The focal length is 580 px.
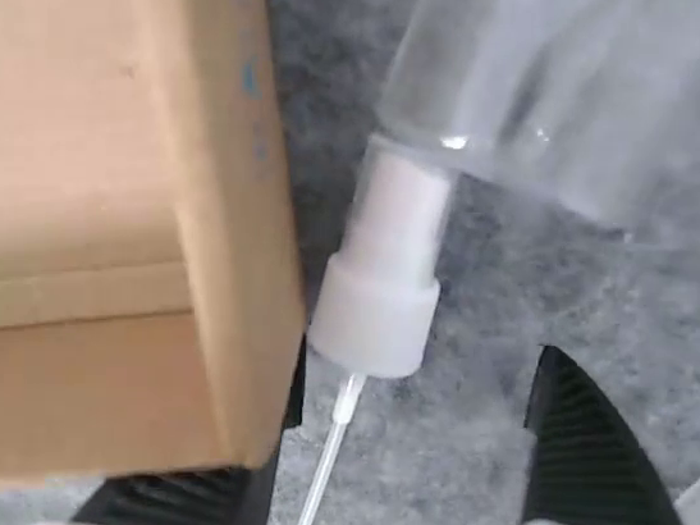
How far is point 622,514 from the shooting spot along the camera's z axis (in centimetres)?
8.2

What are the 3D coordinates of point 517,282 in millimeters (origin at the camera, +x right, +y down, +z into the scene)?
(35, 4, 122)

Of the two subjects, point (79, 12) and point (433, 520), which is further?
point (433, 520)

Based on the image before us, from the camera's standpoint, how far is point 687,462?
0.451ft

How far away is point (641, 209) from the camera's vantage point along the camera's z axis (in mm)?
116

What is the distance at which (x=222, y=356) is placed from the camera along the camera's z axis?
0.244 ft

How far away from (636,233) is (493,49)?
4.7cm

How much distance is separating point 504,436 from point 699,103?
81 millimetres

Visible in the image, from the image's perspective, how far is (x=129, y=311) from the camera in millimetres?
129

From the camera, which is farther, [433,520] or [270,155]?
[433,520]

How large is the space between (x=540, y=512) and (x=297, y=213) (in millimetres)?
70

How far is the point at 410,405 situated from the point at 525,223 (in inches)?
1.94

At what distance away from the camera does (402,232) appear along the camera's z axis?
10.9cm

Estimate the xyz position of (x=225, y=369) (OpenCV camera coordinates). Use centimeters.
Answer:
(-1.6, 1.4, 7.5)

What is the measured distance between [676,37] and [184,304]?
109 mm

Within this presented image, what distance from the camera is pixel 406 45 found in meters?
0.107

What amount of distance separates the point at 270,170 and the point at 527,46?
0.052m

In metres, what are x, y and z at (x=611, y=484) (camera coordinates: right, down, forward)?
(0.039, 0.033, 0.088)

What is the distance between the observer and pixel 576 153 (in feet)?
0.369

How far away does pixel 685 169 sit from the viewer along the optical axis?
0.112 meters

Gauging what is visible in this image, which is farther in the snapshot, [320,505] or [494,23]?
[320,505]
